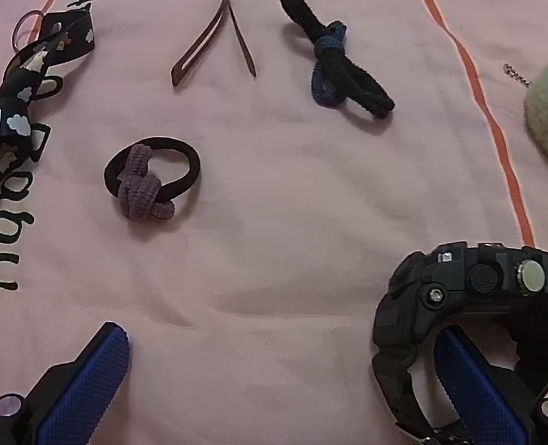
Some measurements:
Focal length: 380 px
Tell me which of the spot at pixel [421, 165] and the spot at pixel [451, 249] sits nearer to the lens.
the spot at pixel [451, 249]

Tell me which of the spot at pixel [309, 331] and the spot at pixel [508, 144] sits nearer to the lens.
the spot at pixel [309, 331]

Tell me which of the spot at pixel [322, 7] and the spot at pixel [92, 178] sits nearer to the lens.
the spot at pixel [92, 178]

